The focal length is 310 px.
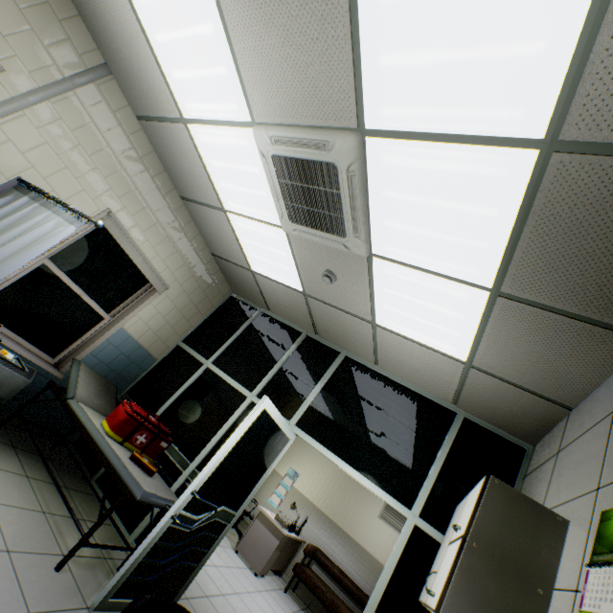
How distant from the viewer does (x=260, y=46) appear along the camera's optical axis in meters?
1.97

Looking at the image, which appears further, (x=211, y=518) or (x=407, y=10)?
(x=211, y=518)

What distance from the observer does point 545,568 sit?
160 centimetres

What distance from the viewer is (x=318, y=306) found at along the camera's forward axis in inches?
156

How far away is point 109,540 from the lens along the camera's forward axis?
10.5 feet

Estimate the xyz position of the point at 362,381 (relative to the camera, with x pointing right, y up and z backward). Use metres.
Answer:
(0.74, -0.99, -4.03)

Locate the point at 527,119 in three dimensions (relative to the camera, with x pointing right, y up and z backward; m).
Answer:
(1.02, 0.86, -1.41)

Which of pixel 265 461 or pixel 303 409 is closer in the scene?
pixel 265 461

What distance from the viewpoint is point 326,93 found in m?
1.92

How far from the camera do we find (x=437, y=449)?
3340mm

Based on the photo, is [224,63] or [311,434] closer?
[224,63]

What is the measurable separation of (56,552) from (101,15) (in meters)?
4.57

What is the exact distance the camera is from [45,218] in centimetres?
215

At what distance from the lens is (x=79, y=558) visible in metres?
2.62

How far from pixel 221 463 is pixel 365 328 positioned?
205cm

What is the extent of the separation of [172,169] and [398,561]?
487 cm

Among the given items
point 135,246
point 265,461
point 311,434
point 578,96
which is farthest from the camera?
point 135,246

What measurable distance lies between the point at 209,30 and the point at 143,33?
0.87m

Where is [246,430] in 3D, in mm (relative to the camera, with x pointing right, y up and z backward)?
(-591, -1224, -3023)

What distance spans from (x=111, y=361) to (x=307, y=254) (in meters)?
3.27

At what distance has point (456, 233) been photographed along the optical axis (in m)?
2.03

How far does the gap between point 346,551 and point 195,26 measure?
9.28m

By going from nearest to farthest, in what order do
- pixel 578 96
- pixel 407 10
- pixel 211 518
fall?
pixel 578 96
pixel 407 10
pixel 211 518
